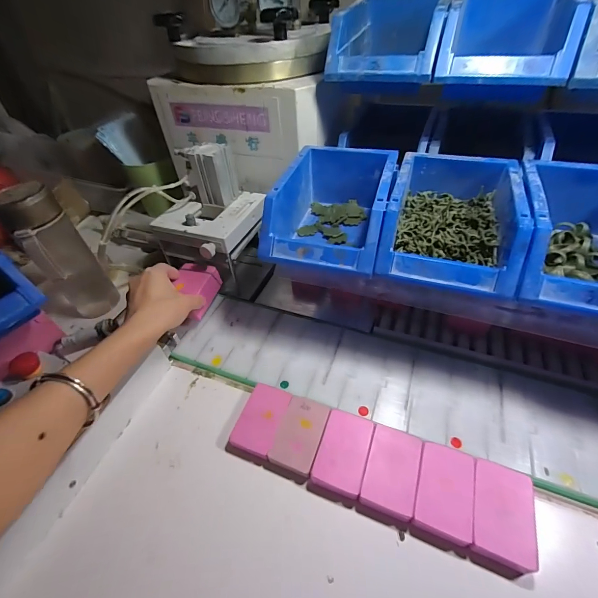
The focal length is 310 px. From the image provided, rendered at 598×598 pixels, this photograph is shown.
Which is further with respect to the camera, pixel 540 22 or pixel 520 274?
pixel 540 22

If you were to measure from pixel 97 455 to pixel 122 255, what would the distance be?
1.197 ft

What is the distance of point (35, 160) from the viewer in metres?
0.633

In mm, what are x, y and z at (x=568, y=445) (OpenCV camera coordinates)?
(266, 145, 310)

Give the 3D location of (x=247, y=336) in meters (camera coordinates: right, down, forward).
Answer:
(-0.070, 0.051, 0.428)

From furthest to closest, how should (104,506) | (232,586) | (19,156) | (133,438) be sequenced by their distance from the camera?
(19,156) → (133,438) → (104,506) → (232,586)

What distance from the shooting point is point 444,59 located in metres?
0.334

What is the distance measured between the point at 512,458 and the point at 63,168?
0.921 meters

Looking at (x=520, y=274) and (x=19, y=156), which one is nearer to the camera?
(x=520, y=274)

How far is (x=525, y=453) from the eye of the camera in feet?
1.010

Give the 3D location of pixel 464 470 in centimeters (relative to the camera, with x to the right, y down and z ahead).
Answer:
(15.3, 15.8, 29.0)

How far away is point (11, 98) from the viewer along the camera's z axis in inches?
35.11

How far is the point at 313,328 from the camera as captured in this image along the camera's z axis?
0.427 meters

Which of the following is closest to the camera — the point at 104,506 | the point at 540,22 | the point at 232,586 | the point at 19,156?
the point at 232,586

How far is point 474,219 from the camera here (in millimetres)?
346

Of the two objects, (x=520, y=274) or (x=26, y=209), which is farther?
(x=26, y=209)

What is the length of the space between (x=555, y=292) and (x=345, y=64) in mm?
331

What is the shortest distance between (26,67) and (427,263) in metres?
1.249

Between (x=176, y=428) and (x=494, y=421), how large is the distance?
34.4cm

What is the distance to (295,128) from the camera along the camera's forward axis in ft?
1.394

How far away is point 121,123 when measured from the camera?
0.580 meters

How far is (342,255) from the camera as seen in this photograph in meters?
0.318

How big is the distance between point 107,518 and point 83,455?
0.221ft
